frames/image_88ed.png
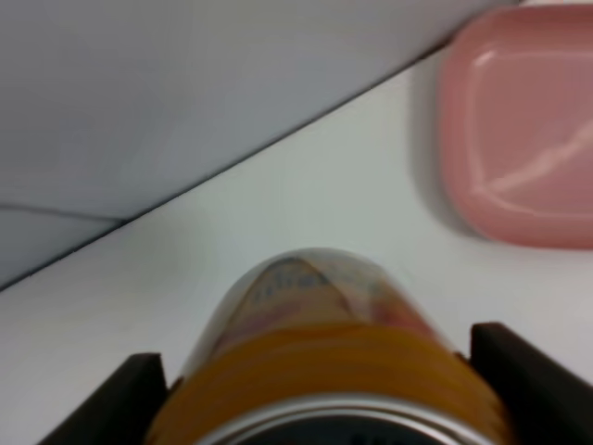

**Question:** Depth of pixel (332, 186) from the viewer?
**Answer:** Its depth is about 31 centimeters.

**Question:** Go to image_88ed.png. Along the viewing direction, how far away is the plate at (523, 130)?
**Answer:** 31 centimeters or so.

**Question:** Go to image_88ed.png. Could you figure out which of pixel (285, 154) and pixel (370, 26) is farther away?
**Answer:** My answer is pixel (285, 154).

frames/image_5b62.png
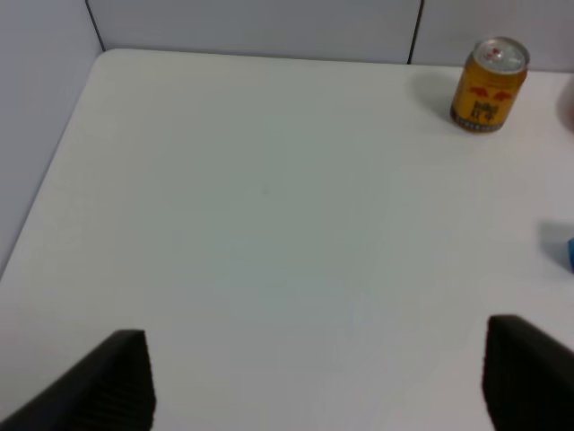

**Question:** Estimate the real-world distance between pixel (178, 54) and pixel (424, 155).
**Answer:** They're about 32 centimeters apart.

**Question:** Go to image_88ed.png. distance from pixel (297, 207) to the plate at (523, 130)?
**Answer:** 13 centimeters

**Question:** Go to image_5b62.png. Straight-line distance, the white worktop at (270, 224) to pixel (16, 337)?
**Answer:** The distance is about 23 centimeters.

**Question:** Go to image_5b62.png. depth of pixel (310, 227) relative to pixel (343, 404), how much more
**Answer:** About 10 centimeters.

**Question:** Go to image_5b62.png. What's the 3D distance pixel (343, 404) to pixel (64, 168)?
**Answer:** Roughly 36 centimeters.

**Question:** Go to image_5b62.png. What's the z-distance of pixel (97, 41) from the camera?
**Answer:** Around 68 centimeters.

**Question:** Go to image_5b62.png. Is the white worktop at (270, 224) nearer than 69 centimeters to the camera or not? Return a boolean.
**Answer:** true

